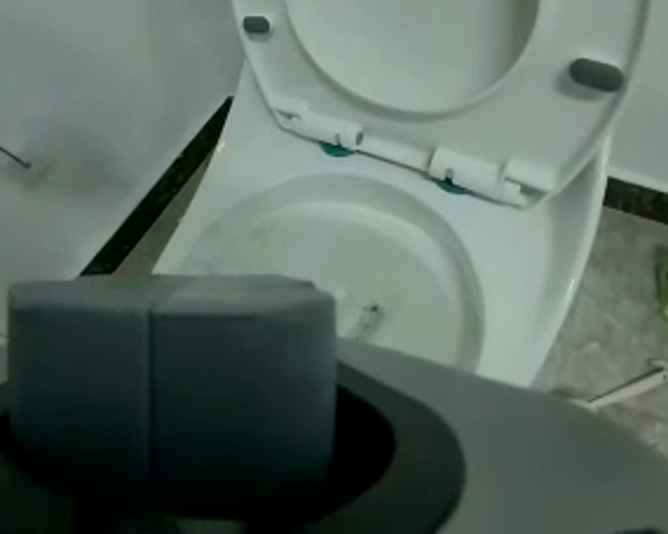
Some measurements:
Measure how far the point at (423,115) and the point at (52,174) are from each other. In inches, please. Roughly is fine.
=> roughly 29 in
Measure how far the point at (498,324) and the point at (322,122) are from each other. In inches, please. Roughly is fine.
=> roughly 11 in
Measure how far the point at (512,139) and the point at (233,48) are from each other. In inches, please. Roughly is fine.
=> roughly 34 in
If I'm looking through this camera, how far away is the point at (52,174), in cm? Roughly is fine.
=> roughly 59 cm
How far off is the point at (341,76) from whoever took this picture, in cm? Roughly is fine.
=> roughly 33 cm
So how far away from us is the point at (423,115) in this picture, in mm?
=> roughly 329 mm
